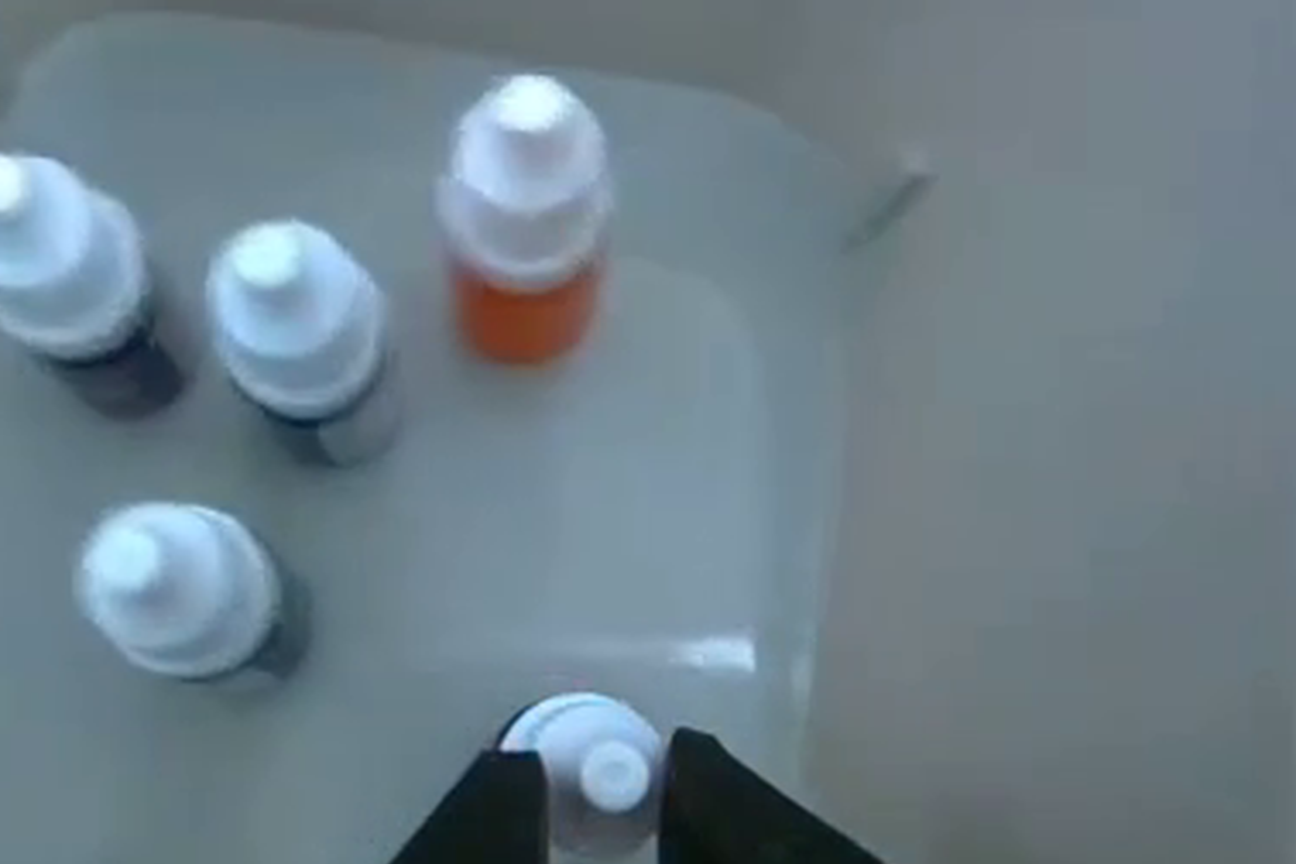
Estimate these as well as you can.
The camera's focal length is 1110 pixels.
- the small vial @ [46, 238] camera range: 0.107 m
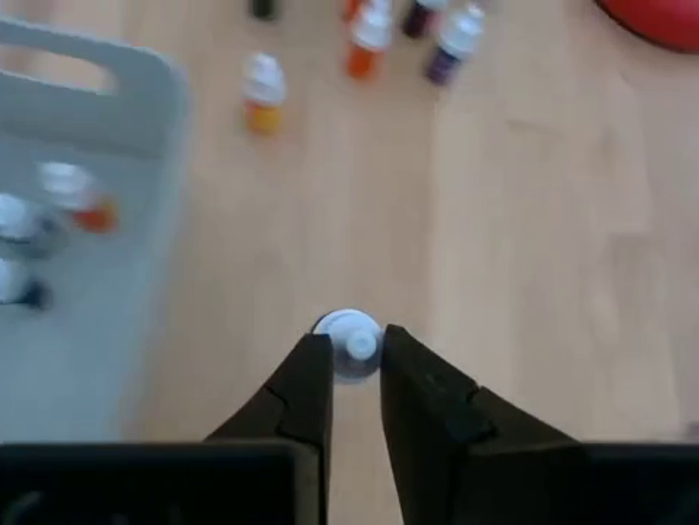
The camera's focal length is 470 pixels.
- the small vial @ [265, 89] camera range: 0.232 m
